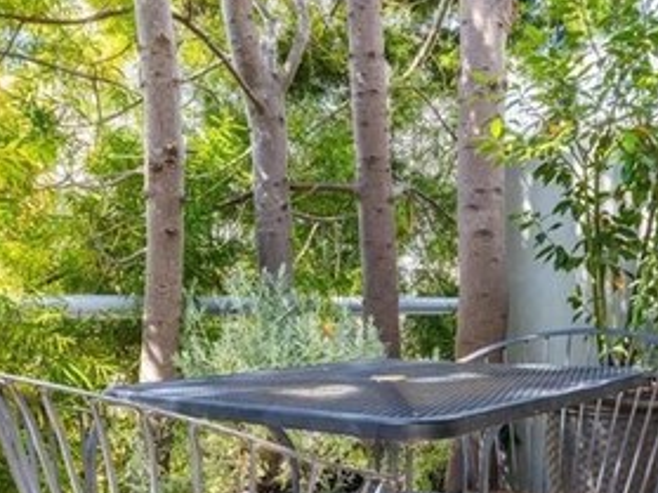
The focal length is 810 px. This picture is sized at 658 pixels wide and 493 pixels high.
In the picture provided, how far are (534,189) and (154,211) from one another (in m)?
2.22

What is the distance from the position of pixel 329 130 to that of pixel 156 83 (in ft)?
8.23

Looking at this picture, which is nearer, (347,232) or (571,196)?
(571,196)

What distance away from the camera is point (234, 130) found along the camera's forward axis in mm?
4087

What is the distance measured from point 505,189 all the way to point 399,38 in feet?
5.23

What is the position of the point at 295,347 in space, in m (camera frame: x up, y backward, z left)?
(-0.35, -2.82, 0.11)

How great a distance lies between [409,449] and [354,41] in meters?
2.47

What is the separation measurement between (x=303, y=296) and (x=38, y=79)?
123 centimetres

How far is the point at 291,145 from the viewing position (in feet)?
15.8

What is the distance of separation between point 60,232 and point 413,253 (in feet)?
8.35

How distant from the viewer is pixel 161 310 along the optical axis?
2.47 metres

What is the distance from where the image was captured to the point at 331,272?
463cm

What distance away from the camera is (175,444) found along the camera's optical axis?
2673 mm

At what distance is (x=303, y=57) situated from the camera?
5.06 meters

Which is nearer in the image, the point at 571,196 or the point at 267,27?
the point at 571,196

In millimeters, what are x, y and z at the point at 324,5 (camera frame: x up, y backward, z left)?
(1494, -5238, 8)

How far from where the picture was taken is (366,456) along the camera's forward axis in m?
3.15

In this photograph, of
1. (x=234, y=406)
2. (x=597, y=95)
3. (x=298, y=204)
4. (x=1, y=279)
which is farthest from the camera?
(x=298, y=204)

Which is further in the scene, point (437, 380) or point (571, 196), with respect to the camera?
point (571, 196)

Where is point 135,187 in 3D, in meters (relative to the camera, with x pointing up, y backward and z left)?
(0.23, -3.43, 0.76)

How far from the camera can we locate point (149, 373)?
8.06 feet

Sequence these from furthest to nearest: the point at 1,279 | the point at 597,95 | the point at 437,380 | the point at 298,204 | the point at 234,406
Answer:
the point at 298,204, the point at 597,95, the point at 1,279, the point at 437,380, the point at 234,406

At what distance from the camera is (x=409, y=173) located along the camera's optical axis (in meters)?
5.18
